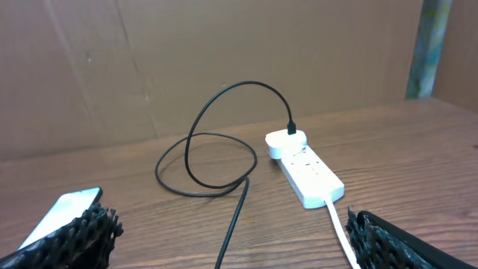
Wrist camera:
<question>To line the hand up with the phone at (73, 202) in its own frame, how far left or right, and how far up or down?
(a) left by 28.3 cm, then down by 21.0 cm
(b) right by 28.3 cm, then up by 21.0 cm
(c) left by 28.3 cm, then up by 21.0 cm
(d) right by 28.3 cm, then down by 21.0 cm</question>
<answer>a</answer>
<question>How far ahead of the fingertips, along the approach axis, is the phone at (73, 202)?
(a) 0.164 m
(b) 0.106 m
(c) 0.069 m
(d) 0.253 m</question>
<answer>d</answer>
